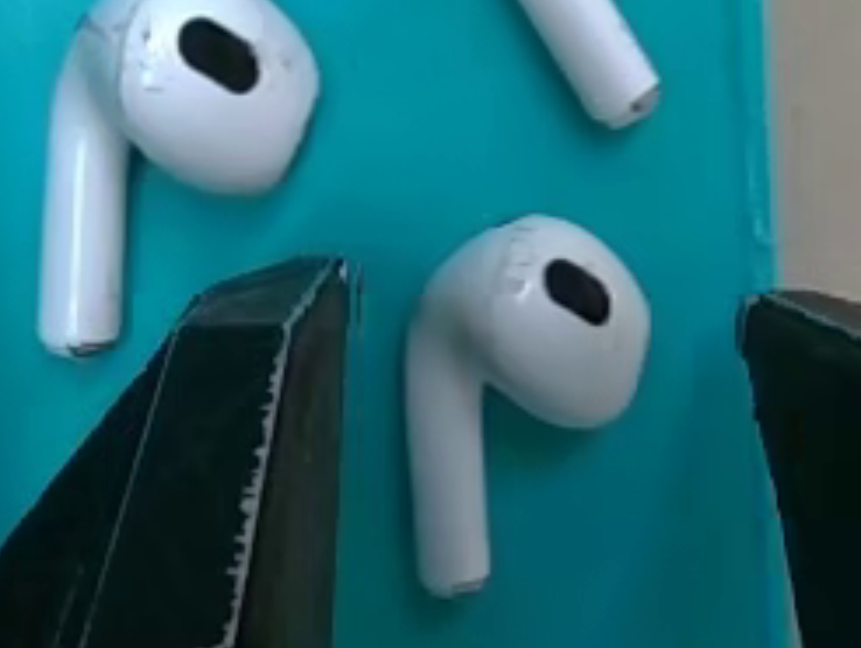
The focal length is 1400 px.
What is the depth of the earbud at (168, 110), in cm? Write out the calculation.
True size ≈ 2.4 cm
Edge pixels: (42, 234), (274, 7)
Size in pixels = √((274 − 42)² + (234 − 7)²) = 325 px
Depth = focal length × true size ÷ size in pixels = 1400 × 2.4 ÷ 325 = 10.3 cm
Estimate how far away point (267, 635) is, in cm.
6.3
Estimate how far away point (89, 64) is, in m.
0.10
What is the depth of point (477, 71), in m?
0.11
